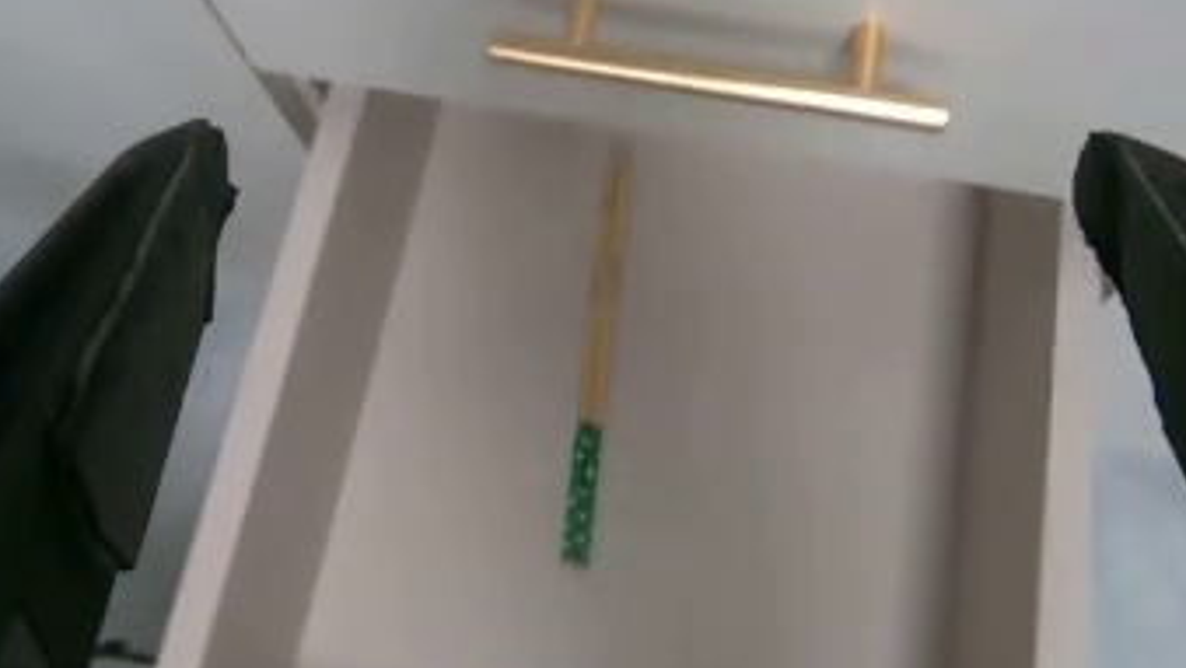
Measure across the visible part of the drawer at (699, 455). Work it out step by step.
Actual size ~ 38.3 cm
Endpoints: (228, 436), (1085, 471)
Apparent size = sqrt((1085 - 228)**2 + (471 - 436)**2) = 858 px
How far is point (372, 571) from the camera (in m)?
0.613
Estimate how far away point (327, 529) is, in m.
0.606
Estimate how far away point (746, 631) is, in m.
0.604
